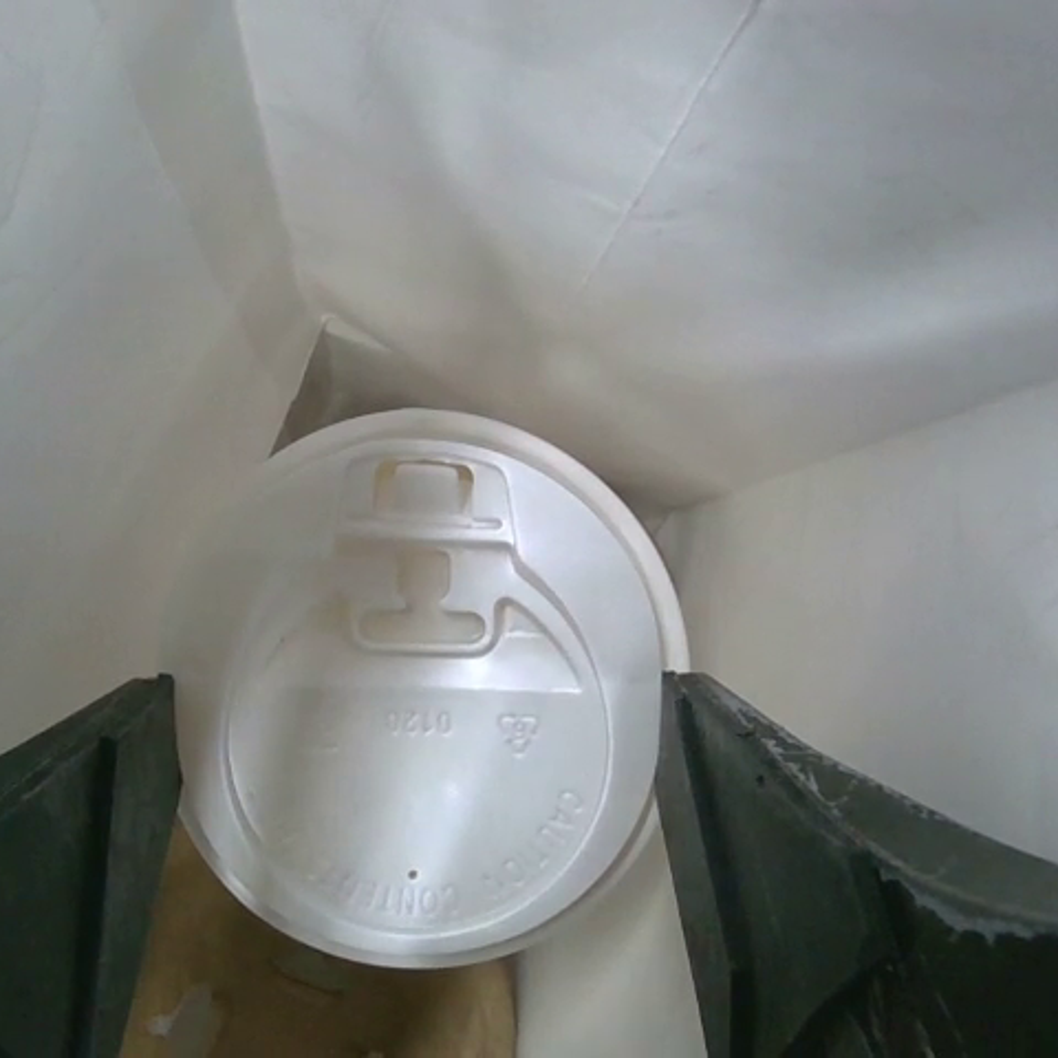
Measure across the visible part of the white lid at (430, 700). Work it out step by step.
Real size ≈ 8.6 cm
Edges: (403, 414), (455, 962)
Size in the image = √((455 - 403)² + (962 - 414)²) = 550 px
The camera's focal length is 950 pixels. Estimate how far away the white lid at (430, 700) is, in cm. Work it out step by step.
Distance = focal length × real size / size in the image = 950 × 8.6 / 550 = 14.9 cm
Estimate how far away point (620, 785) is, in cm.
14.3
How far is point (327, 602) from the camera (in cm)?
13.7
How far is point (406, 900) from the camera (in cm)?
14.8
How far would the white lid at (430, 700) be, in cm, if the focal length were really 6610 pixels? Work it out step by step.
Distance = focal length × real size / size in the image = 6610 × 8.6 / 550 = 103.4 cm
